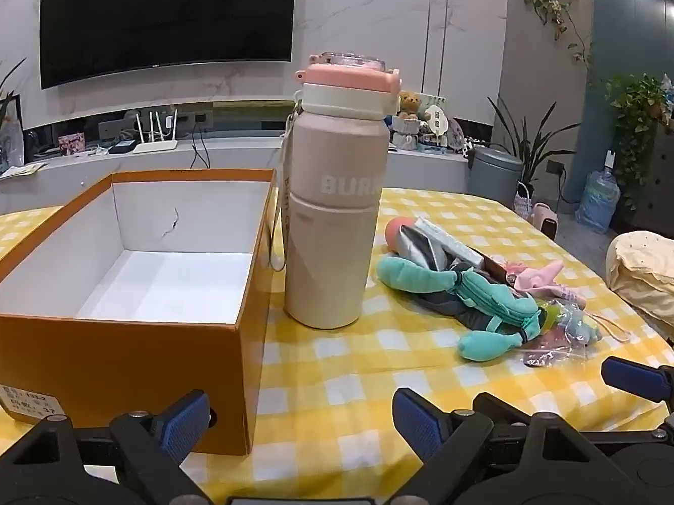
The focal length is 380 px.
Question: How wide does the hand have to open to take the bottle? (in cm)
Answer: roughly 8.2 centimetres

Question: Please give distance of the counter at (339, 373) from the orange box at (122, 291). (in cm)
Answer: Just about 24.4 centimetres.

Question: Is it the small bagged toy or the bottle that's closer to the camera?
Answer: The bottle is in front.

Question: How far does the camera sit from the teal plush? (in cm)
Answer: Close to 37.4 centimetres.

